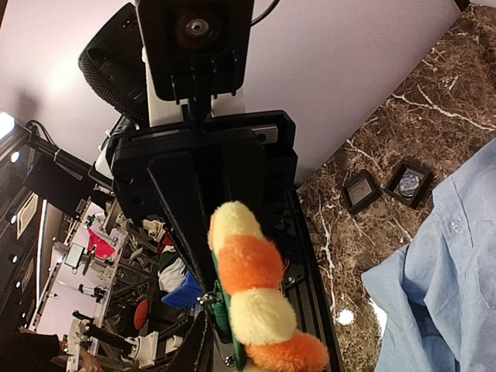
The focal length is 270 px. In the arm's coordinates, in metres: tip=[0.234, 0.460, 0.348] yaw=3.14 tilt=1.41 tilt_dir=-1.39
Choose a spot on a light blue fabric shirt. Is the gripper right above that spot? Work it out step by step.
Light blue fabric shirt: at (435, 288)
Going straight down, the gripper lands at: (428, 351)
Error right in the picture ≈ 0.036 m
Error up in the picture ≈ 0.057 m
Picture right, in the arm's axes = (cos(yaw), sin(yaw)) = (cos(3.14), sin(3.14)) = (-1.000, 0.002)
Picture up, in the arm's axes = (-sin(yaw), cos(yaw)) = (-0.002, -1.000)
Move = error right × picture right + error up × picture up = 0.036 × (-1.000, 0.002) + 0.057 × (-0.002, -1.000) = (-0.036, -0.057) m
New position = tip + move = (0.234, 0.460) + (-0.036, -0.057) = (0.198, 0.403) m
Distance to move = √((-0.036)² + (-0.057)²) = 0.067 m
Lined up (within 0.02 m)? 0.067 ≥ 0.02, so no
